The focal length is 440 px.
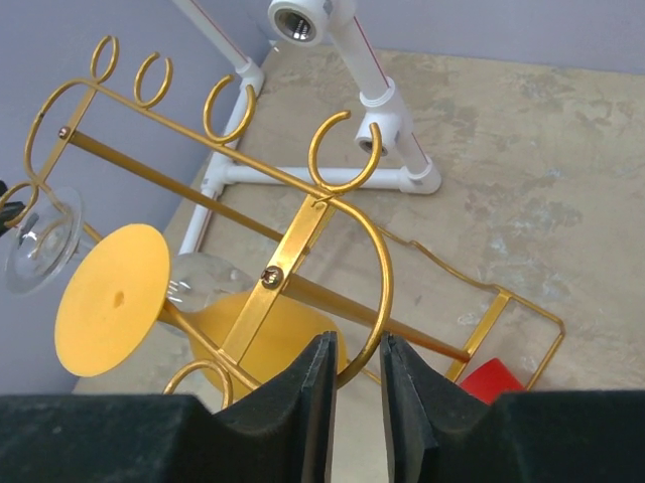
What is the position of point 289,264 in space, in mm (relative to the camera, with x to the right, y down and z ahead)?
(-12, 9, 175)

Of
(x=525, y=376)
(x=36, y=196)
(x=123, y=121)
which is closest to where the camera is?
(x=36, y=196)

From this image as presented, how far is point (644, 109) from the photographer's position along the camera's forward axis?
0.435 metres

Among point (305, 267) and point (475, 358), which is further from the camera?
point (305, 267)

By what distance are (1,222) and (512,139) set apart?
0.500 meters

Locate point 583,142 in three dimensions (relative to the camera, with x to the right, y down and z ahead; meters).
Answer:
(0.288, -0.110, 0.457)

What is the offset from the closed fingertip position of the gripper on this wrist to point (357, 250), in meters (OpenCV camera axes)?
(0.032, -0.017, 0.411)

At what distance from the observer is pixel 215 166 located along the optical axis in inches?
28.22

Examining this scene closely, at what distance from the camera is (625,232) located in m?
0.403

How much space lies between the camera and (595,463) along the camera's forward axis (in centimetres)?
2.8

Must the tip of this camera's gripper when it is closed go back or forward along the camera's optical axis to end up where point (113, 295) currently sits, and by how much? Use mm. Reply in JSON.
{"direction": "forward", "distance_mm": 73}

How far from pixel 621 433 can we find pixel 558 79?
57.6 cm

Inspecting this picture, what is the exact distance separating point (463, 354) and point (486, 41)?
1.304ft

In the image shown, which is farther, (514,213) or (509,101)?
(509,101)

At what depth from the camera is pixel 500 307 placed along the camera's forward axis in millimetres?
414

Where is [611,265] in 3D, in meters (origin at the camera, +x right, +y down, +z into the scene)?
(0.283, 0.023, 0.400)

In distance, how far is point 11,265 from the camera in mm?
276

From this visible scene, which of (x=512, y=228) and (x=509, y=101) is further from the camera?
(x=509, y=101)

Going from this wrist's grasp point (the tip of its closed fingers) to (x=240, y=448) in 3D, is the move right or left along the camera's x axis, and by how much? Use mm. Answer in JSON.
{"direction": "left", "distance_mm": 21}

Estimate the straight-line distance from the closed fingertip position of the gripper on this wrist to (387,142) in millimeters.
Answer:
274

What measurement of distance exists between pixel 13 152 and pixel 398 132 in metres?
0.523

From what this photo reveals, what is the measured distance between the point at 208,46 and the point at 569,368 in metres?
0.710

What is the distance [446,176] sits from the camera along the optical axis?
1.739 ft

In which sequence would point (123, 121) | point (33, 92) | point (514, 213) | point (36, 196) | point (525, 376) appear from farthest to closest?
1. point (123, 121)
2. point (33, 92)
3. point (514, 213)
4. point (525, 376)
5. point (36, 196)

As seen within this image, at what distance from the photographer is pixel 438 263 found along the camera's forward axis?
492 mm

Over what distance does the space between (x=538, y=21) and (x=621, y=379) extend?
38.8 cm

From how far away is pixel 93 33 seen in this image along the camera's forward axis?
636mm
